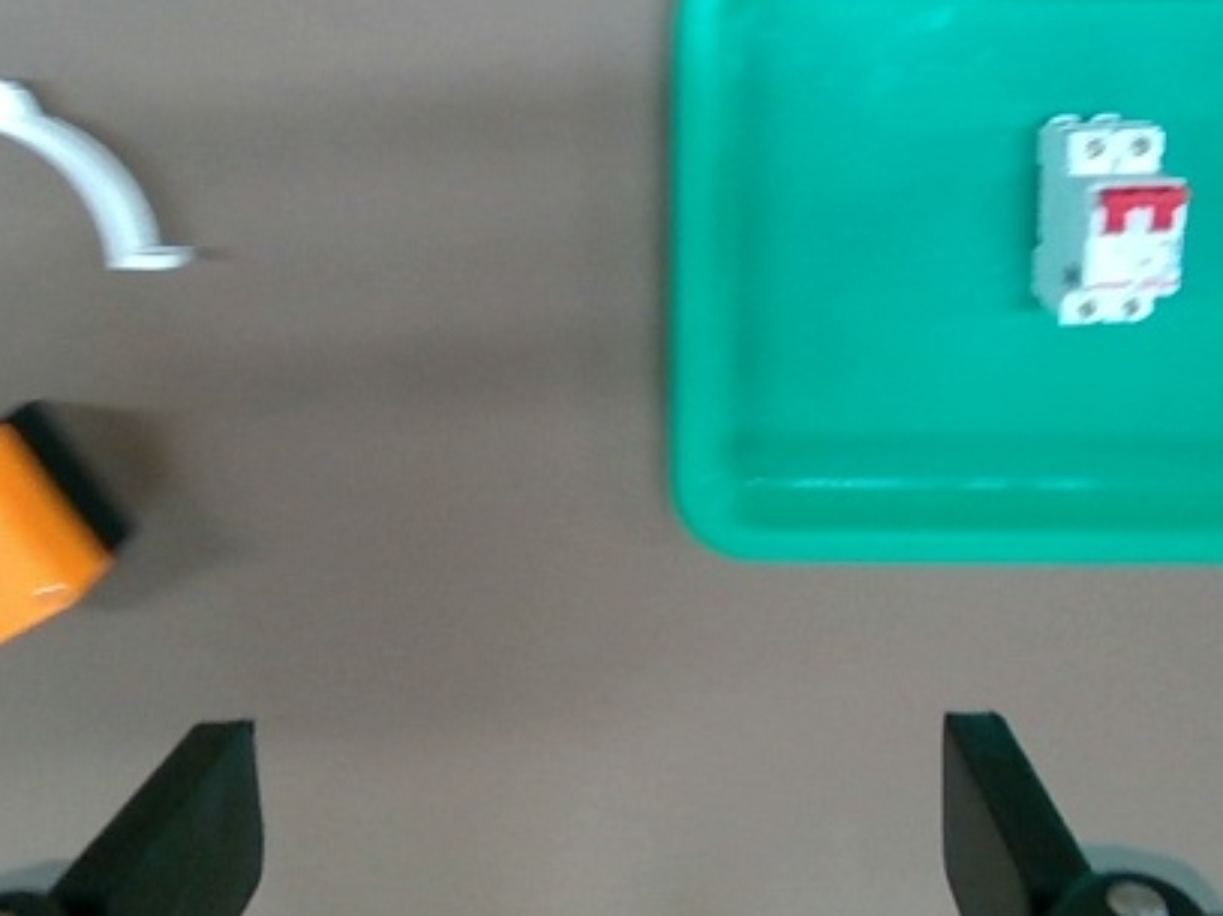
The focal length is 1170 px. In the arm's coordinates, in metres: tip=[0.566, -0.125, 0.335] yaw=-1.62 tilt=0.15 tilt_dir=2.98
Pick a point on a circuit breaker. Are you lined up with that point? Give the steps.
Circuit breaker: pixel (1113, 220)
Going straight down, the gripper lands at: (658, 239)
Error right in the picture ≈ 0.168 m
Error up in the picture ≈ 0.020 m
Picture right, in the arm's axes = (cos(yaw), sin(yaw)) = (cos(-1.62), sin(-1.62)) = (-0.049, -0.999)
Picture up, in the arm's axes = (-sin(yaw), cos(yaw)) = (0.999, -0.049)
Move = error right * picture right + error up * picture up = 0.168 * (-0.049, -0.999) + 0.020 * (0.999, -0.049) = (0.012, -0.169) m
Target = tip + move = (0.566, -0.125) + (0.012, -0.169) = (0.578, -0.294) m
Distance to move = sqrt(0.012^2 + (-0.169)^2) = 0.169 m
Lined up (within 0.02 m)? 0.169 >= 0.02, so no
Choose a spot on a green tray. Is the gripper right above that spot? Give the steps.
Green tray: pixel (761, 343)
Going straight down, the gripper lands at: (658, 239)
Error right in the picture ≈ 0.045 m
Error up in the picture ≈ -0.048 m
Picture right, in the arm's axes = (cos(yaw), sin(yaw)) = (cos(-1.62), sin(-1.62)) = (-0.049, -0.999)
Picture up, in the arm's axes = (-sin(yaw), cos(yaw)) = (0.999, -0.049)
Move = error right * picture right + error up * picture up = 0.045 * (-0.049, -0.999) + (-0.048) * (0.999, -0.049) = (-0.050, -0.043) m
Target = tip + move = (0.566, -0.125) + (-0.050, -0.043) = (0.516, -0.168) m
Distance to move = sqrt((-0.050)^2 + (-0.043)^2) = 0.066 m
Lined up (within 0.02 m)? 0.066 >= 0.02, so no
